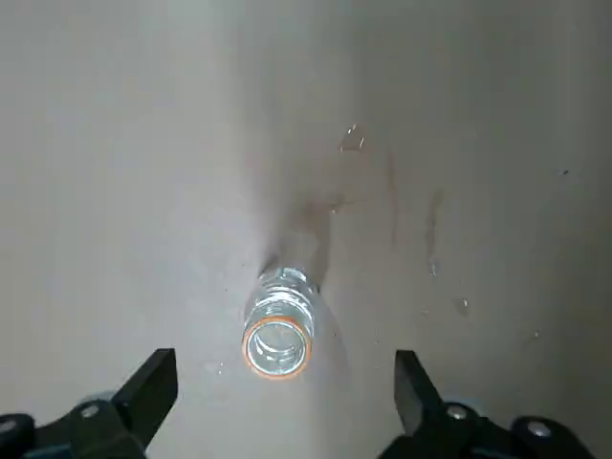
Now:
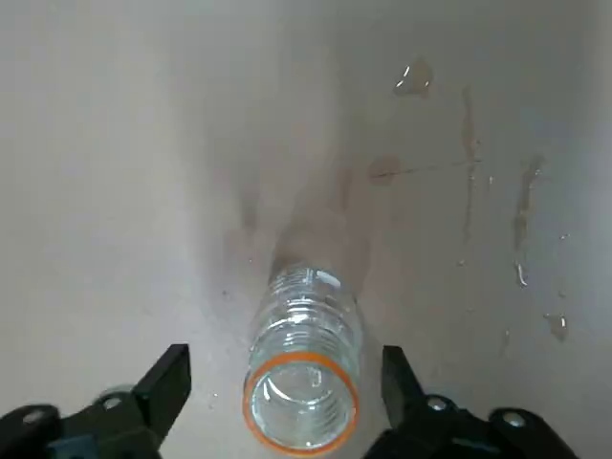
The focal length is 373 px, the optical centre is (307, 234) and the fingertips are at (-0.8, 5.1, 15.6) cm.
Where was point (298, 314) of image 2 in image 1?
[275, 296]
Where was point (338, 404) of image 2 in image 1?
[298, 348]
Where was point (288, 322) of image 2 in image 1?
[268, 301]
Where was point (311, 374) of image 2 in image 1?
[281, 331]
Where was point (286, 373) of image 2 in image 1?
[266, 331]
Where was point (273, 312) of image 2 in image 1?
[259, 296]
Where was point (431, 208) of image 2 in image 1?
[368, 226]
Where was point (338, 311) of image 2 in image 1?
[302, 294]
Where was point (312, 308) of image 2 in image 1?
[285, 293]
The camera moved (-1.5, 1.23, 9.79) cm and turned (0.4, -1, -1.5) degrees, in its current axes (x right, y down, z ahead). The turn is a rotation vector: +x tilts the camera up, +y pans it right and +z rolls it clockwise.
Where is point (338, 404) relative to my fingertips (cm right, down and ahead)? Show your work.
Same point in image 1: (298, 348)
Lens distortion: small
With the camera's turn undone = (298, 348) rotated by (-0.4, 1, 1.5) degrees = (301, 351)
Shift in y = 351 - 404 = -53 px
Pixels from centre = 351 - 234 = 117 px
Depth = (focal length * move down - pixels from centre * move ahead) / shift = (373 * 1.23 - 117 * 9.79) / (-53) = (458.79 - 1145.43) / (-53) = -686.64 / (-53) = 13.0 cm
Right of the camera = (x - centre x) * depth / focal length = (338 - 307) * 13.0 / 373 = 1.1 cm
Down from the camera = (y - centre y) * depth / focal length = (404 - 234) * 13.0 / 373 = 5.9 cm
From the fingertips = (right, down, depth) - fingertips = (1.1, 5.9, 13.0) - (-0.8, 5.1, 15.6) = (1.9, 0.8, -2.6) cm
Between the fingers? maybe
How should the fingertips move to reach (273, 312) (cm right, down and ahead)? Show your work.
Same point in image 1: (259, 296)
Lens distortion: small, but there's too little parallax to triangulate reliably
Depth ≈ 20.7 cm
Right of the camera = (x - centre x) * depth / focal length = (273 - 307) * 20.7 / 373 = -1.9 cm
Down from the camera = (y - centre y) * depth / focal length = (312 - 234) * 20.7 / 373 = 4.3 cm
From the fingertips = (right, down, depth) - fingertips = (-1.9, 4.3, 20.7) - (-0.8, 5.1, 15.6) = (-1.1, -0.8, 5.1) cm
Between the fingers? no
